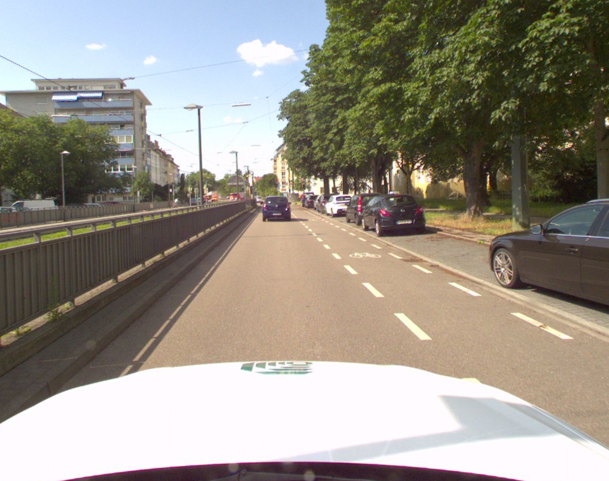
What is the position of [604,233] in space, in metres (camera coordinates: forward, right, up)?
(5.65, 3.59, 0.11)

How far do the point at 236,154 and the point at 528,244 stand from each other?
2649 cm

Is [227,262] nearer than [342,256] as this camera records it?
Yes

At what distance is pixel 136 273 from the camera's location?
716 cm

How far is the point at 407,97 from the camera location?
16.3 m

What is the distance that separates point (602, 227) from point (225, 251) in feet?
27.9

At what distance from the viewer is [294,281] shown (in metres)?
7.99

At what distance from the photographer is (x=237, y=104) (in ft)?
96.1

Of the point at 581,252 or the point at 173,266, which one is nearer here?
the point at 581,252

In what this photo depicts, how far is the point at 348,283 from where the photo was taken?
25.6ft

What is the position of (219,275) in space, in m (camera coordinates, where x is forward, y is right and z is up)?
(8.54, -1.69, -0.65)

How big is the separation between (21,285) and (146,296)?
2.29 m

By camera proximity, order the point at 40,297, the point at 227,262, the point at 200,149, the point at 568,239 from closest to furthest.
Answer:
the point at 40,297 → the point at 568,239 → the point at 227,262 → the point at 200,149

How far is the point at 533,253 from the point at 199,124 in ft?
39.2

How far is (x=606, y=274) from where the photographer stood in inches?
214

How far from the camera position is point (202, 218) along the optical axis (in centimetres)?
1450

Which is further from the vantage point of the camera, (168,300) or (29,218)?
(29,218)

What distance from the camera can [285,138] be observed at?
45610mm

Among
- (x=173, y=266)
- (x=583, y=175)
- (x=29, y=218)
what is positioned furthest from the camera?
(x=583, y=175)

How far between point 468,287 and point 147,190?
68993mm

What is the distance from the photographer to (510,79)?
9670mm

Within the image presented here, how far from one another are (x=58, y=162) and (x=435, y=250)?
47.7 m

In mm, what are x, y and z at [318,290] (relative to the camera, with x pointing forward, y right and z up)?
(7146, 180, -774)
